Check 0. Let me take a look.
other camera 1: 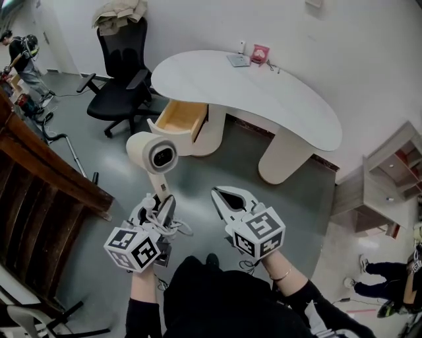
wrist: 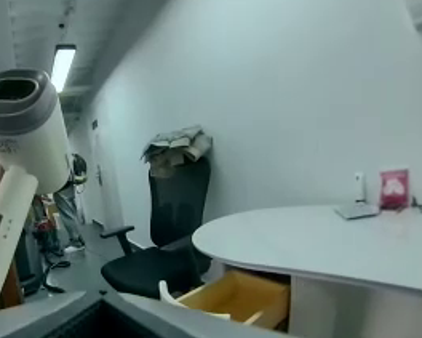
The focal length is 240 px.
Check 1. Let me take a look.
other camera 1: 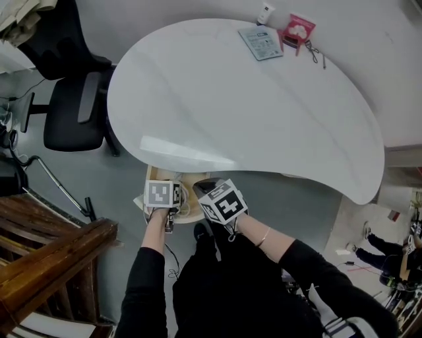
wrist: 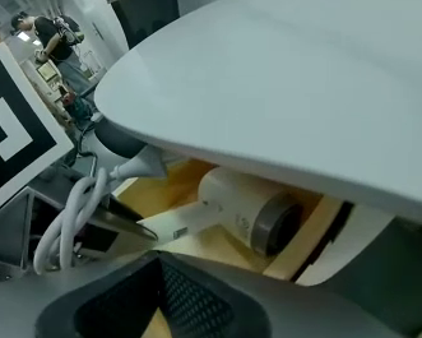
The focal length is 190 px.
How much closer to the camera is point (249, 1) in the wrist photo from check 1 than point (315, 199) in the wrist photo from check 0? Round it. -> 0.8 m
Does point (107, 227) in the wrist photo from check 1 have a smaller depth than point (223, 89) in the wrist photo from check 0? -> Yes
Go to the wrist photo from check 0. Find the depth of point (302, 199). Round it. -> 1.1 m
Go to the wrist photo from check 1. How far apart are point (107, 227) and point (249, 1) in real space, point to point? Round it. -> 0.3 m
